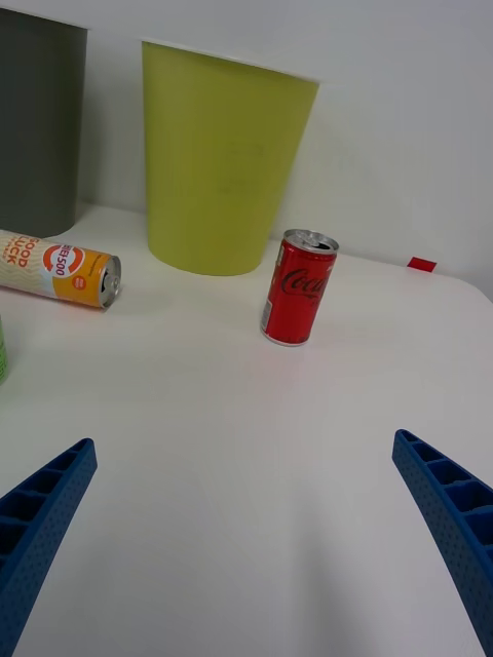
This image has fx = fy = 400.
1. Work out how far pixel column 76, row 82 is from the camera's viewpoint. Answer in centimetres.
44.6 cm
2. How far from the camera would you say pixel column 285, row 557 is in centimetres?
22.5 cm
3. What depth does the camera see the red can at column 298, row 287 at in centimetres?
36.4 cm
4. How far are pixel column 343, row 467 and the red can at column 298, row 287 from each other in centimetres?
15.8 cm
5. How far are pixel column 76, row 82 and pixel column 285, row 557 from each other in centimetres?
50.7 cm
6. Which one is closer up, pixel column 343, row 467 or pixel column 319, row 71?
pixel column 343, row 467
7. depth check: pixel column 262, row 508 beyond pixel column 221, row 177?
no
8. Find the depth of pixel column 111, row 481. Answer in centimetres.
24.4 cm
